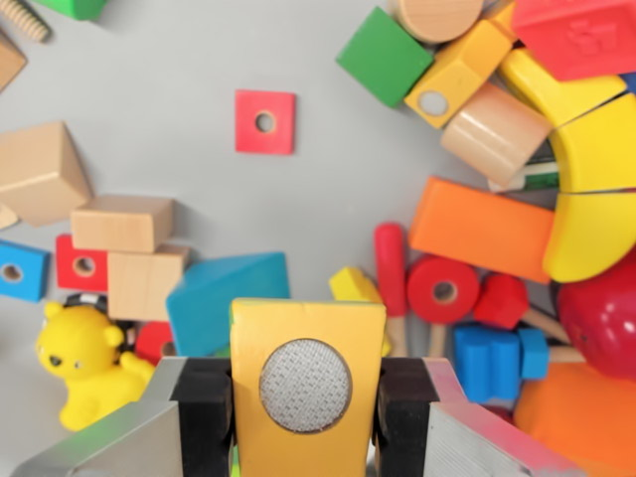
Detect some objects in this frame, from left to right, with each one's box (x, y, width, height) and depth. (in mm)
blue block: [0, 240, 50, 62], 324 mm
natural wooden block: [0, 122, 91, 105], 286 mm
yellow bear figurine: [36, 302, 118, 129], 309 mm
red square block: [56, 235, 51, 57], 324 mm
natural wooden block: [71, 196, 103, 57], 280 mm
natural wooden block: [108, 244, 82, 77], 313 mm
blue block: [166, 252, 124, 105], 288 mm
red square block: [236, 89, 59, 66], 308 mm
green cube block: [337, 7, 96, 100], 267 mm
orange rectangular block: [408, 177, 146, 106], 308 mm
wooden cylinder: [441, 83, 111, 103], 268 mm
blue block: [454, 325, 67, 78], 320 mm
red square block: [513, 0, 123, 80], 232 mm
blue block: [518, 328, 32, 52], 324 mm
red toy apple: [556, 248, 80, 133], 289 mm

